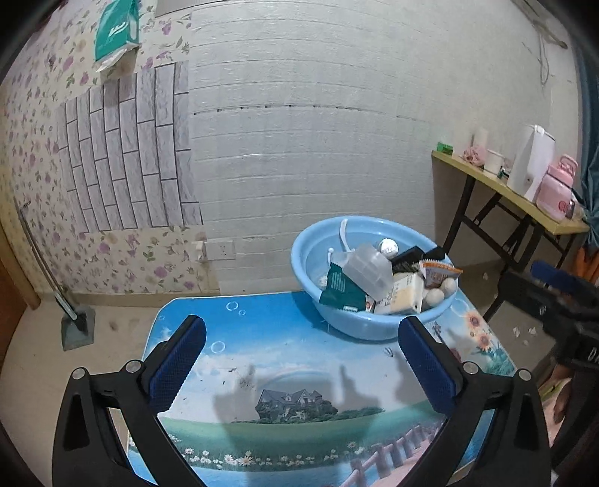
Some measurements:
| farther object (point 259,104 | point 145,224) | Point 145,224. |
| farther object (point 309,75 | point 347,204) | Point 347,204. |
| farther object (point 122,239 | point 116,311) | Point 116,311. |
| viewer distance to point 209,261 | 0.891 metres. |
